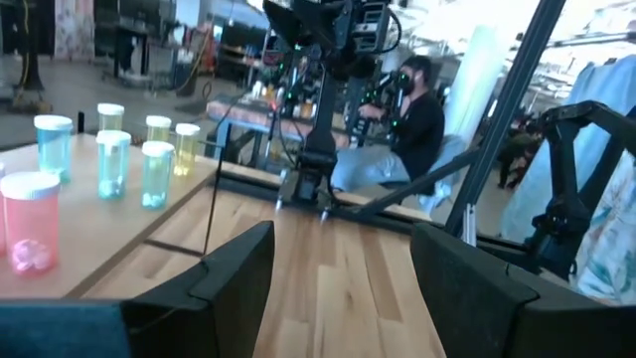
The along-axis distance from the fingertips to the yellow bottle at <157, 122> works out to 28.0 cm.
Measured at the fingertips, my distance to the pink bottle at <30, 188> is 19.2 cm.
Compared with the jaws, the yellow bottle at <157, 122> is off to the left.
